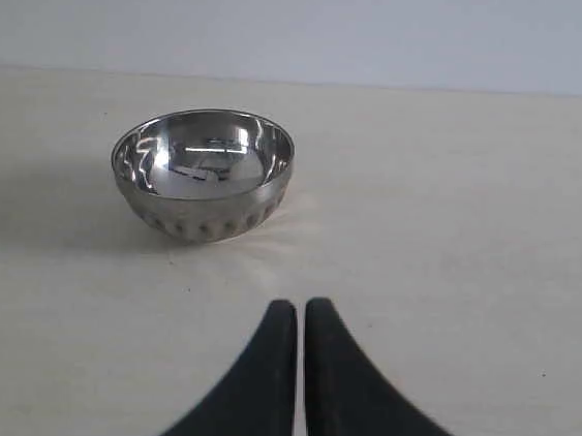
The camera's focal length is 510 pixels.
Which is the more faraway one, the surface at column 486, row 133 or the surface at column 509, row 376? The surface at column 486, row 133
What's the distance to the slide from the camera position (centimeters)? I can't see the slide here.
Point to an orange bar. I can't find the orange bar in this picture.
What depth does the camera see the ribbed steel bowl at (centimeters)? ~43 centimetres
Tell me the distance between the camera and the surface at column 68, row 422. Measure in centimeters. ~28 centimetres
